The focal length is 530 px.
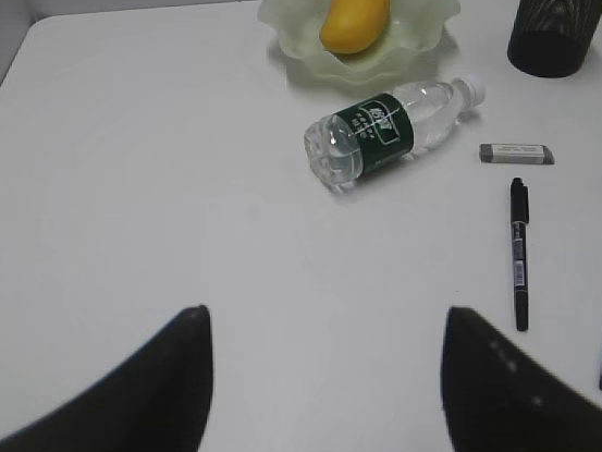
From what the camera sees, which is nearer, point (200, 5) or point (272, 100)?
point (272, 100)

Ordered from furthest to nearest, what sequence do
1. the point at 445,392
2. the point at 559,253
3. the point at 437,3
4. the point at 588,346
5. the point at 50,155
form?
the point at 437,3, the point at 50,155, the point at 559,253, the point at 588,346, the point at 445,392

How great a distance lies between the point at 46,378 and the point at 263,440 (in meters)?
0.16

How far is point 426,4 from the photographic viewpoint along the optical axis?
581 millimetres

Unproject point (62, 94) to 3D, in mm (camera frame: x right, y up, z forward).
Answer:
(-252, 140, 572)

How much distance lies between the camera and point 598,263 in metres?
0.40

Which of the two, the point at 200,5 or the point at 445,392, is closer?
the point at 445,392

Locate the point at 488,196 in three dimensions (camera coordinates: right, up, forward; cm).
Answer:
(15.8, 2.5, 44.8)

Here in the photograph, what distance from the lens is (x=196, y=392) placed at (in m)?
0.11

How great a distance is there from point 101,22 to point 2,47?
119mm

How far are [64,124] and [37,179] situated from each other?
7.5 centimetres

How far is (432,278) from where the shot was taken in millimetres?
403

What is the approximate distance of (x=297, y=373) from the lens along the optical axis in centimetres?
36.4

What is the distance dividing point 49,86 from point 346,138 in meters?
0.35

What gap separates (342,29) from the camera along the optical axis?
548 millimetres

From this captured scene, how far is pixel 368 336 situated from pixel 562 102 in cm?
31.9

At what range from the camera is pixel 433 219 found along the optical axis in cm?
43.7

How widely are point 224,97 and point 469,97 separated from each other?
0.24 metres

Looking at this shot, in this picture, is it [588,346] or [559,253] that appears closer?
[588,346]

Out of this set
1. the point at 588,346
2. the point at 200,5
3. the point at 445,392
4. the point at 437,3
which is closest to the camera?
the point at 445,392

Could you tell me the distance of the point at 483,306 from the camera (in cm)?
38.6

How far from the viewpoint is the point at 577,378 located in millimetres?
350

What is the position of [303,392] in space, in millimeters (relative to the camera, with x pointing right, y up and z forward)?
(2, -108, 356)
